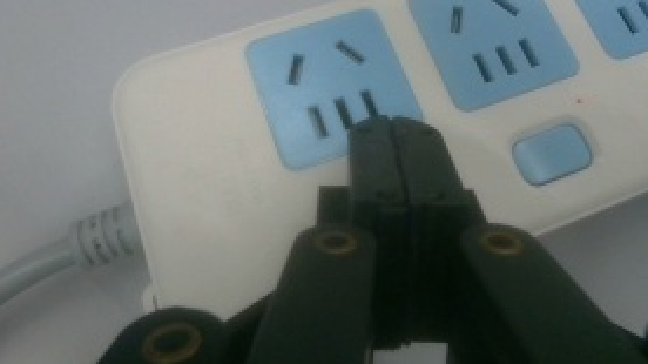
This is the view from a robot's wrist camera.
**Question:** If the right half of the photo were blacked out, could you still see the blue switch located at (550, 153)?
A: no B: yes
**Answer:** A

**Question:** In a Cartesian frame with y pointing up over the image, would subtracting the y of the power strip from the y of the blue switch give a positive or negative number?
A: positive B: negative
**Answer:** B

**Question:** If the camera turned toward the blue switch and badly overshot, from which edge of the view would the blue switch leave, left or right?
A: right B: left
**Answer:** B

